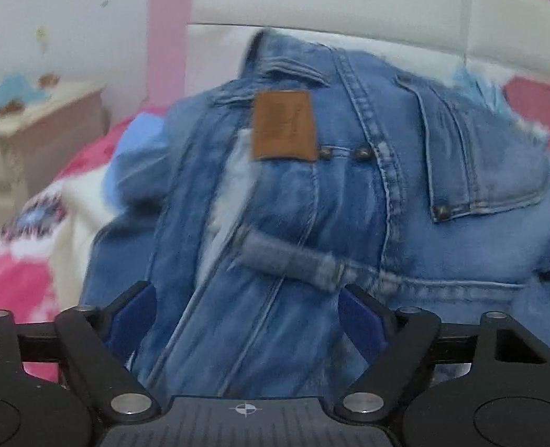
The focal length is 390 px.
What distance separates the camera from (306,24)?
2.564 feet

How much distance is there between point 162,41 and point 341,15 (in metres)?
0.456

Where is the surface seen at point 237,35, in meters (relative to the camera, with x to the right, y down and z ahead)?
(-0.082, -0.430, 0.822)

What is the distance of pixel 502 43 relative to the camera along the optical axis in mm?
708

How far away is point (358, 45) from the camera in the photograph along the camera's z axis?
78.0 cm

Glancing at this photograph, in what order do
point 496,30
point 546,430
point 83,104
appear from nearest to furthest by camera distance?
1. point 546,430
2. point 496,30
3. point 83,104

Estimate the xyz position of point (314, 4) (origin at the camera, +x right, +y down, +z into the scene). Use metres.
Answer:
(0.093, -0.474, 0.758)

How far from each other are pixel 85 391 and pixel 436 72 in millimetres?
886

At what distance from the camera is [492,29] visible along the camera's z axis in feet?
2.293

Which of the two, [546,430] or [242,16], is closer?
[546,430]

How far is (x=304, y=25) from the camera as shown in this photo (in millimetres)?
783

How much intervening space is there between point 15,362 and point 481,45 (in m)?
0.941

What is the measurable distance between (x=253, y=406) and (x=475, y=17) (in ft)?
3.001

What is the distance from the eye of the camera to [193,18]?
2.718 feet

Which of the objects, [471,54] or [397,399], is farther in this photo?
[471,54]

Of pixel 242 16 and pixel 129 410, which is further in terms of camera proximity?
pixel 242 16

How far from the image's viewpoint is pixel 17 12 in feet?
2.765

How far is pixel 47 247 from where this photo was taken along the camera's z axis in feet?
1.407

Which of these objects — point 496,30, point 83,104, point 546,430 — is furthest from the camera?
point 83,104

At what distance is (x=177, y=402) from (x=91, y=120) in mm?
963

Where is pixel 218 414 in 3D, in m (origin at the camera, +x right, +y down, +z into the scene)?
(-0.009, 0.033, 0.061)

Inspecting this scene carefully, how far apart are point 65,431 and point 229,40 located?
0.907 metres

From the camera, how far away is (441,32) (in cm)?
73.4
